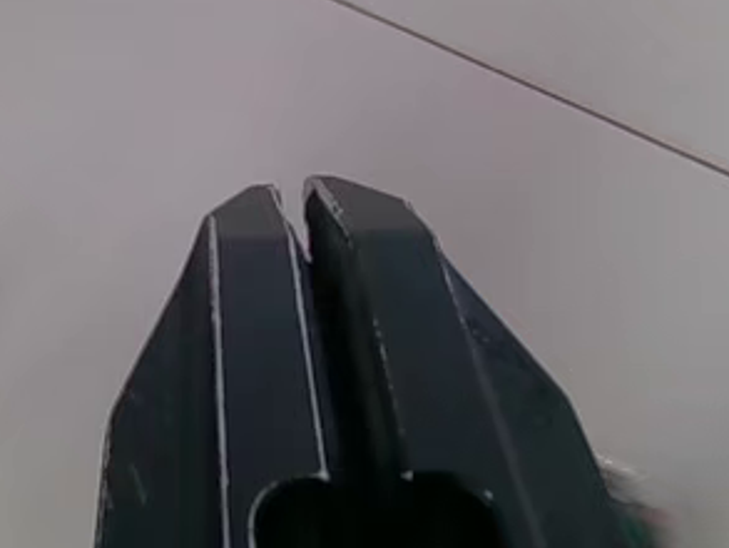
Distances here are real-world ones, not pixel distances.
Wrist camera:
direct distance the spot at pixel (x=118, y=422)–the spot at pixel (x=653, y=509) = 4.9 inches
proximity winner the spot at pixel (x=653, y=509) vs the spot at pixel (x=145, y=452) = the spot at pixel (x=145, y=452)
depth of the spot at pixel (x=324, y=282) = 3.0 inches
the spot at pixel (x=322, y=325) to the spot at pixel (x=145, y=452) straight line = 0.7 inches
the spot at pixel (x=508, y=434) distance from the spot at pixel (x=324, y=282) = 0.8 inches
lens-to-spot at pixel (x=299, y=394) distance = 2.6 inches
